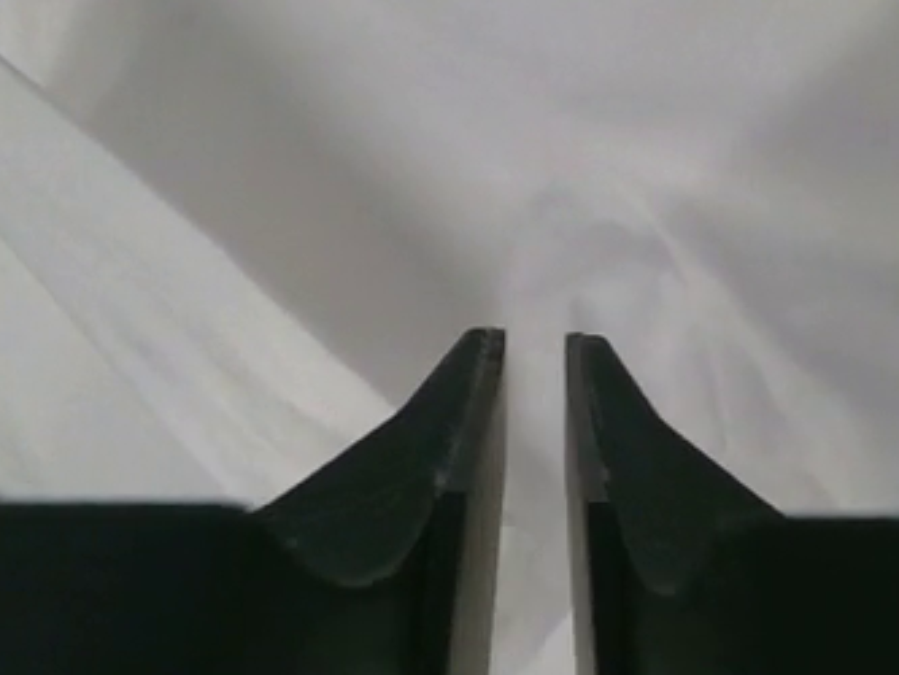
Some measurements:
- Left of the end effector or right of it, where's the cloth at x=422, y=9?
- Left, I think.
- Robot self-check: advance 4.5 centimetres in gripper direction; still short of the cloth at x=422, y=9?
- yep
